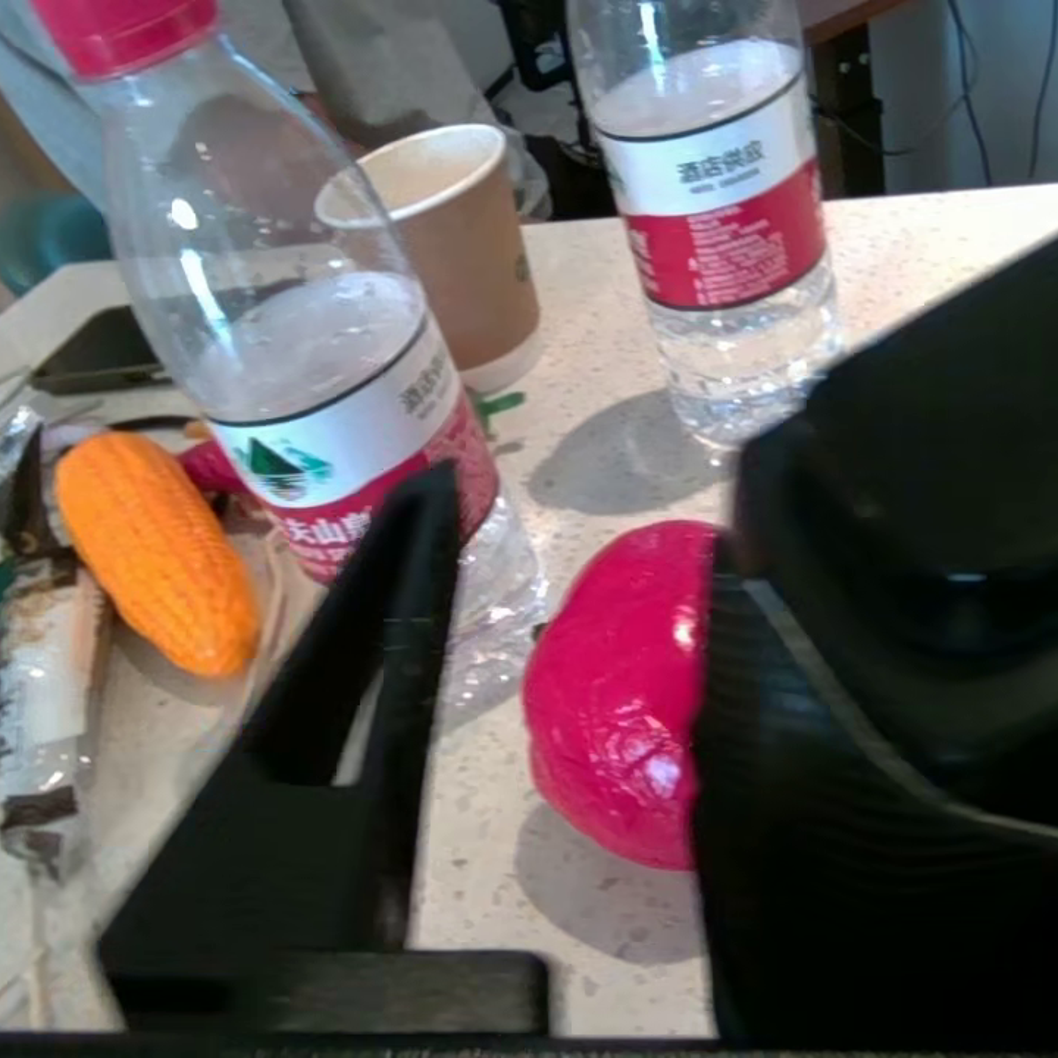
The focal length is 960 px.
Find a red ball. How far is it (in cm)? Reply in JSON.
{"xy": [613, 670], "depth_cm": 20.5}
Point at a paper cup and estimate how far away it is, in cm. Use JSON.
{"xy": [437, 171], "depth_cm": 40.6}
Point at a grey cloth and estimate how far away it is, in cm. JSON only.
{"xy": [366, 53], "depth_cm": 76.2}
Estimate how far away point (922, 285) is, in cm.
38.6
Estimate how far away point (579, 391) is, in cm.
40.6
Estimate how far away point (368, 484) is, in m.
0.23
